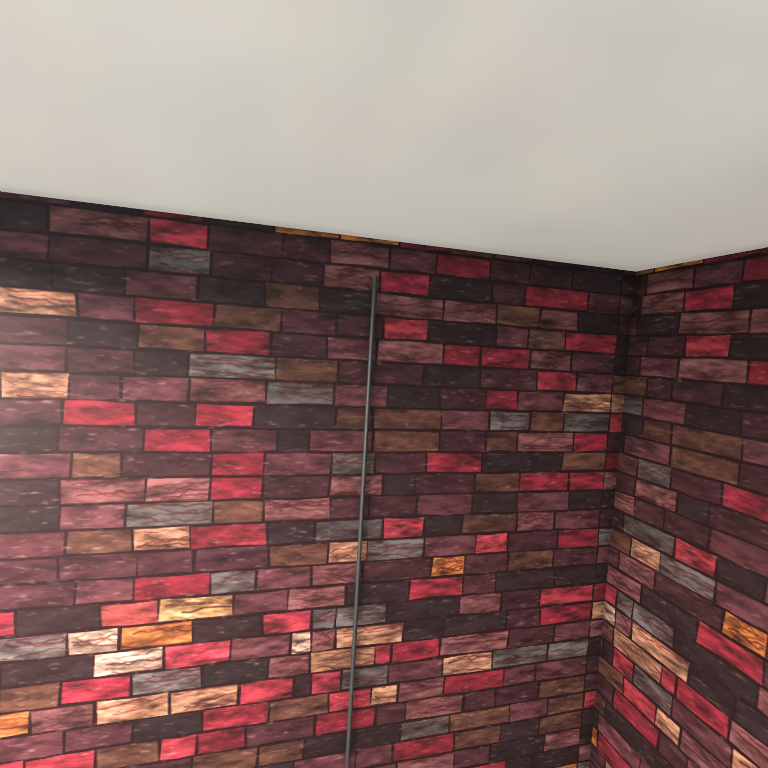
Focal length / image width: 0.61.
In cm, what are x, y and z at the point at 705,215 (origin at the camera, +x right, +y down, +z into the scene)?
(31.0, -16.2, 46.0)

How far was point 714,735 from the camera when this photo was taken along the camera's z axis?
602 mm

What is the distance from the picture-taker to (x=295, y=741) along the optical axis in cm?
66.4

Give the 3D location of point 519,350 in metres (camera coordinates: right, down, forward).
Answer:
(0.201, -0.050, 0.709)

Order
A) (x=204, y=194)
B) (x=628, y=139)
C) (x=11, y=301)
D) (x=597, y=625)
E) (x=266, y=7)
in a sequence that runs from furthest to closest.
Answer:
(x=597, y=625)
(x=11, y=301)
(x=204, y=194)
(x=628, y=139)
(x=266, y=7)

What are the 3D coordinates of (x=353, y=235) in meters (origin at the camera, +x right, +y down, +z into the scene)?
(-0.040, -0.195, 0.626)

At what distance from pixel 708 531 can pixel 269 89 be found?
2.289 feet

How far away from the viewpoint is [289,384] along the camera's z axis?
62.2 cm

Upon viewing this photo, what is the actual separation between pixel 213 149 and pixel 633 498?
732 millimetres

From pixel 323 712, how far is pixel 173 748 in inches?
7.70

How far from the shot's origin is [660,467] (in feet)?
2.280

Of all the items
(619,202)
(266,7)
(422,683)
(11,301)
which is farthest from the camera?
(422,683)

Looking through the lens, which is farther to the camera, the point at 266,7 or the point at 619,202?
the point at 619,202

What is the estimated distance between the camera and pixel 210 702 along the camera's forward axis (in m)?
0.628

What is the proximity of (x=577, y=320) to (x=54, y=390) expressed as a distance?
708 mm

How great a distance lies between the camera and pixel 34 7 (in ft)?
0.723

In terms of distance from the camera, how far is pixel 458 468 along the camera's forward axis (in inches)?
27.47

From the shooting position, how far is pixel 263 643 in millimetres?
641

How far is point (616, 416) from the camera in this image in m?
0.766

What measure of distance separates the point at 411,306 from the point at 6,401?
495 mm

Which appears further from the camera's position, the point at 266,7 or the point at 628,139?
the point at 628,139

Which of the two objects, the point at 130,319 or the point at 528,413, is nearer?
the point at 130,319

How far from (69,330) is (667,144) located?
1.985 feet
